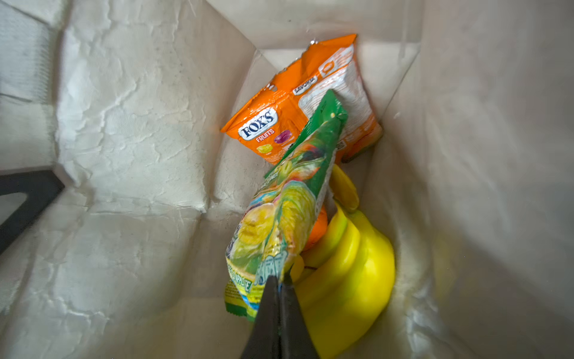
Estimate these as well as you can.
From the lens, pixel [261, 102] is about 169 mm away.
The image puts pixel [317, 110] at a depth of 159 mm.
Along the optical axis, pixel [237, 321] is offset behind pixel [178, 306] by 34 mm.
The actual distance between pixel [237, 321] and pixel [317, 110] is close to 222 mm.
A string stretched from pixel [178, 306] to pixel [195, 293] would measure 18 mm.
